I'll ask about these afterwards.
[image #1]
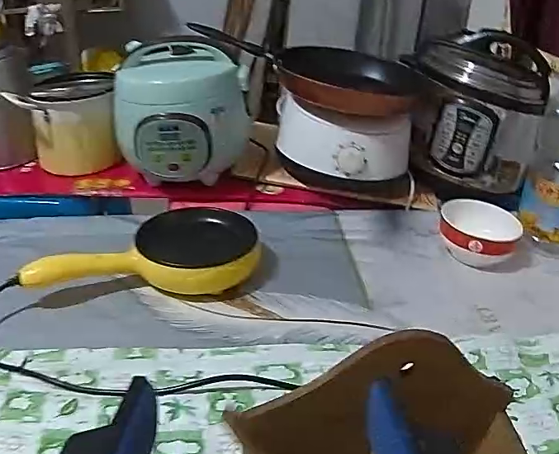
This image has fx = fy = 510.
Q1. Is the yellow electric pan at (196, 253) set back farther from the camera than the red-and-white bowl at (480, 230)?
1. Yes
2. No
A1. 2.

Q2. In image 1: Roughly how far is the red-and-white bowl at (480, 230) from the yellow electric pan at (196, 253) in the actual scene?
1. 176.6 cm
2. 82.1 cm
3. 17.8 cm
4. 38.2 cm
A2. 4.

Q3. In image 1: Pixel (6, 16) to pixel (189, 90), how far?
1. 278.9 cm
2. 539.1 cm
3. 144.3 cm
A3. 3.

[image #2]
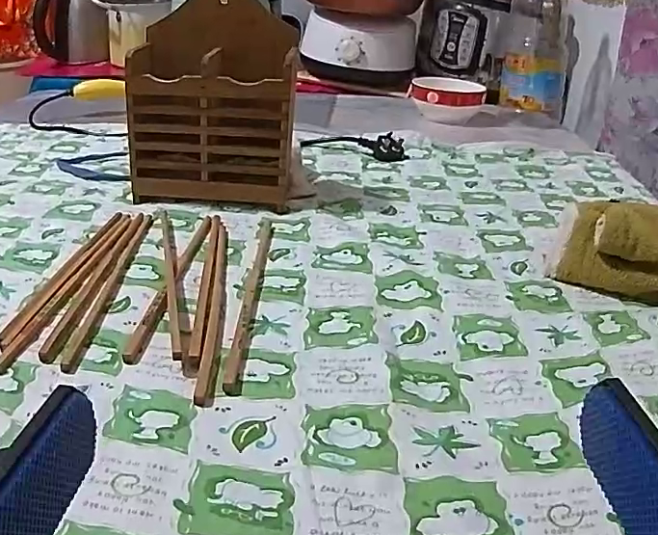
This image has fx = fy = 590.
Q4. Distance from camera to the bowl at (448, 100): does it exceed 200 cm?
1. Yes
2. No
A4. 2.

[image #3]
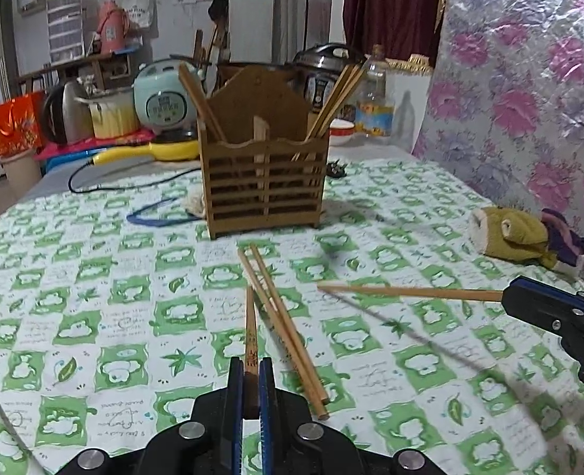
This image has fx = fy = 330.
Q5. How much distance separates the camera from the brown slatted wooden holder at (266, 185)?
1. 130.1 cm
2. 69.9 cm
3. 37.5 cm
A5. 3.

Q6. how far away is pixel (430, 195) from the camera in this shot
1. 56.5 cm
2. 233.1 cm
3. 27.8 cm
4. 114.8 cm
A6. 1.

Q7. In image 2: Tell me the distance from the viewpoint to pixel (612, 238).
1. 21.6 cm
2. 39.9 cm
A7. 2.

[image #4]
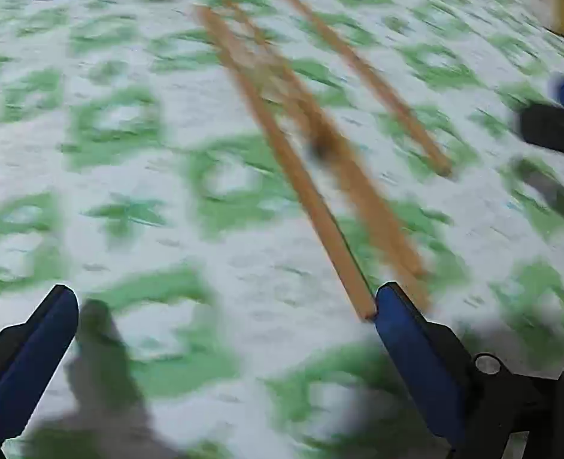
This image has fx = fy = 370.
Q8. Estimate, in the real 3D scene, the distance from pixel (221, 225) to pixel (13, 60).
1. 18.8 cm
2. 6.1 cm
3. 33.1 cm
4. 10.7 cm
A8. 1.

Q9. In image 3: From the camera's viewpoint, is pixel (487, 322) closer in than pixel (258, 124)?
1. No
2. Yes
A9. 2.

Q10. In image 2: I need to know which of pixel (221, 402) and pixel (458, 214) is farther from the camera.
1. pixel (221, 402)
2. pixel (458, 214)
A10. 2.

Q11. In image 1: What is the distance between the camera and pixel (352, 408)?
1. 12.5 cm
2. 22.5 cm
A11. 2.

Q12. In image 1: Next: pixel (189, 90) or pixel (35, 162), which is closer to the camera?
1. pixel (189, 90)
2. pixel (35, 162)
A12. 1.

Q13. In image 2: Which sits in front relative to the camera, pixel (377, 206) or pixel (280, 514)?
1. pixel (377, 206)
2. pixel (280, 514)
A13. 2.

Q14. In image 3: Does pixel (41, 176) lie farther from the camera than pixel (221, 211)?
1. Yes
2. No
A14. 1.

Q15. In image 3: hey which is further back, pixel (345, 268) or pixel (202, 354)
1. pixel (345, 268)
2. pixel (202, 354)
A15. 1.

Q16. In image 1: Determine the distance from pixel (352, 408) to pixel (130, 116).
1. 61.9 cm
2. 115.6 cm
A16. 1.

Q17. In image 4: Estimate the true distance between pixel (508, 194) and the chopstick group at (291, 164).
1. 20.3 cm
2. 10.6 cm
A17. 2.

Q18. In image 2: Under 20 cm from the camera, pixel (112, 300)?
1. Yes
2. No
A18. 2.

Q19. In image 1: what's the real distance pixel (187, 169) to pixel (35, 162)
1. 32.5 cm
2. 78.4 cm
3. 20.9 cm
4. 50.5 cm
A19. 1.

